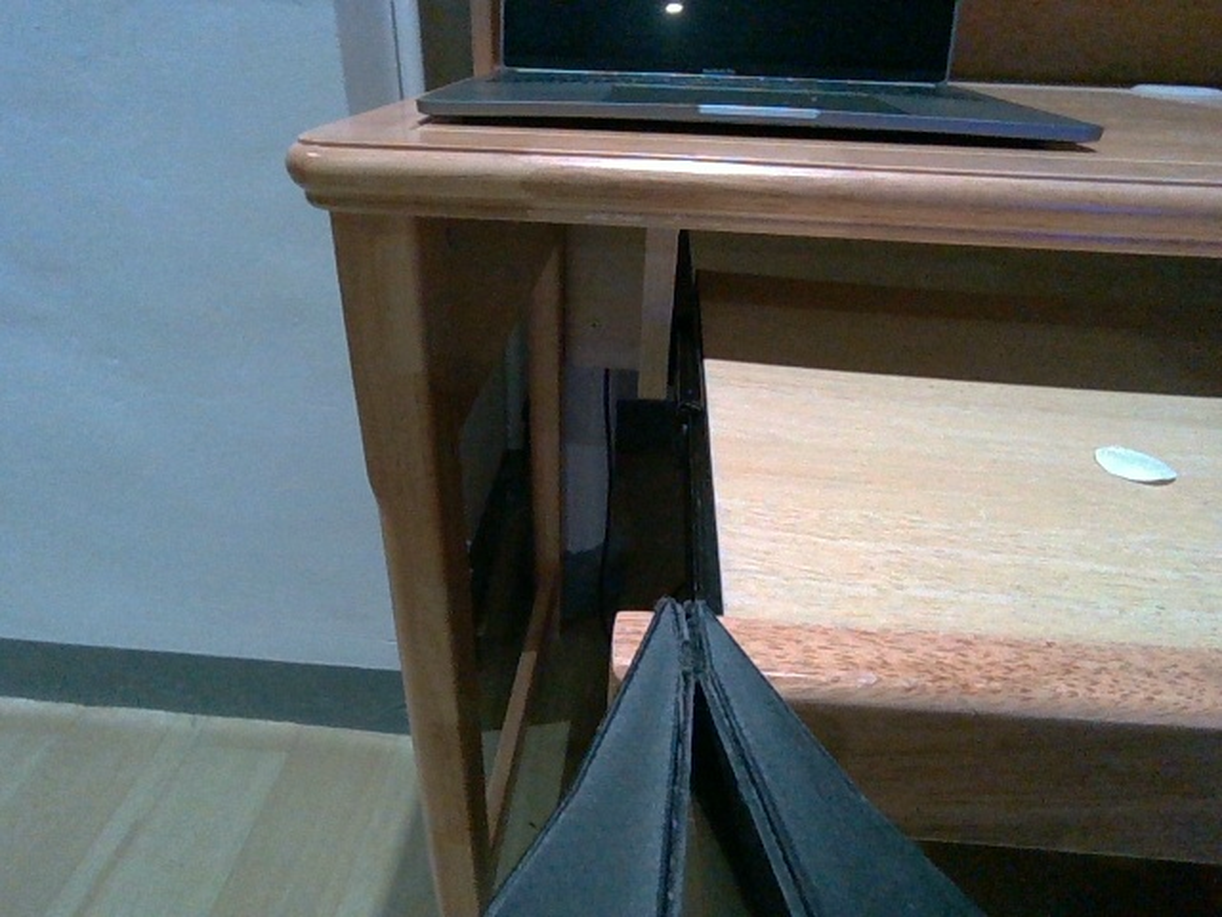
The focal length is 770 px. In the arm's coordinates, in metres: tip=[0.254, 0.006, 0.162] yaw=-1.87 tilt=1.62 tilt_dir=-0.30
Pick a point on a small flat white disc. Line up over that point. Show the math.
Small flat white disc: pixel (1135, 463)
Spot straight below the gripper: (650, 901)
Offset right in the image ≈ 0.176 m
Offset up in the image ≈ 0.154 m
Image right, in the arm's axes = (cos(yaw), sin(yaw)) = (cos(-1.87), sin(-1.87)) = (-0.295, -0.956)
Image up, in the arm's axes = (-sin(yaw), cos(yaw)) = (0.956, -0.295)
Move = offset right × image right + offset up × image up = 0.176 × (-0.295, -0.956) + 0.154 × (0.956, -0.295) = (0.095, -0.214) m
New position = tip + move = (0.254, 0.006) + (0.095, -0.214) = (0.349, -0.208) m
Distance to move = √(0.095² + (-0.214)²) = 0.234 m
Lined up already (within 0.02 m)? 0.234 ≥ 0.02, so no
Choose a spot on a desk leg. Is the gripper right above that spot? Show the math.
Desk leg: pixel (413, 572)
Spot straight below the gripper: (650, 901)
Offset right in the image ≈ -0.109 m
Offset up in the image ≈ 0.262 m
Image right, in the arm's axes = (cos(yaw), sin(yaw)) = (cos(-1.87), sin(-1.87)) = (-0.295, -0.956)
Image up, in the arm's axes = (-sin(yaw), cos(yaw)) = (0.956, -0.295)
Move = offset right × image right + offset up × image up = -0.109 × (-0.295, -0.956) + 0.262 × (0.956, -0.295) = (0.283, 0.027) m
New position = tip + move = (0.254, 0.006) + (0.283, 0.027) = (0.537, 0.033) m
Distance to move = √(0.283² + 0.027²) = 0.284 m
Lined up (within 0.02 m)? 0.284 ≥ 0.02, so no
